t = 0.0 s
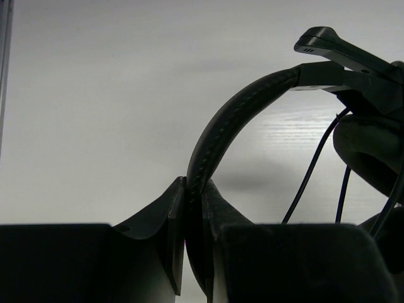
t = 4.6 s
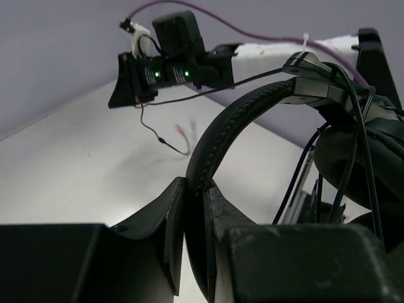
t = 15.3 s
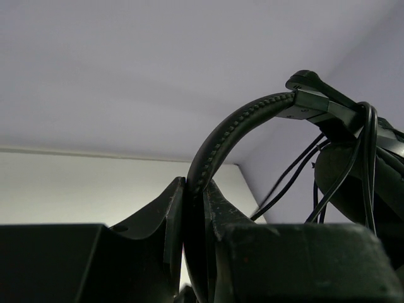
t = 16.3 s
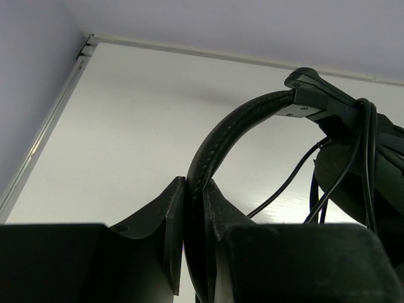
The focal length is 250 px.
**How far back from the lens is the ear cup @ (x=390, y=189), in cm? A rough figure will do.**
15 centimetres from the camera.

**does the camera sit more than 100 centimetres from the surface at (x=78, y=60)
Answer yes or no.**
no

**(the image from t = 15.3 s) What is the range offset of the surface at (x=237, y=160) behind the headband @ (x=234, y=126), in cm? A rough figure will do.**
The gap is 97 centimetres.

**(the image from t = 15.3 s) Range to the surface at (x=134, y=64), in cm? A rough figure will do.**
Around 58 centimetres.

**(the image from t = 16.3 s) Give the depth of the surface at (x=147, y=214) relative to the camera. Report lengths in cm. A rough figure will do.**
9 centimetres from the camera.

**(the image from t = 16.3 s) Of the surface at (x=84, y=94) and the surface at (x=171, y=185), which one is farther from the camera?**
The surface at (x=84, y=94) is deeper.

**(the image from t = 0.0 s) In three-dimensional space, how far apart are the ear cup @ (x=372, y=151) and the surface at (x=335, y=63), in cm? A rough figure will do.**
About 5 centimetres.

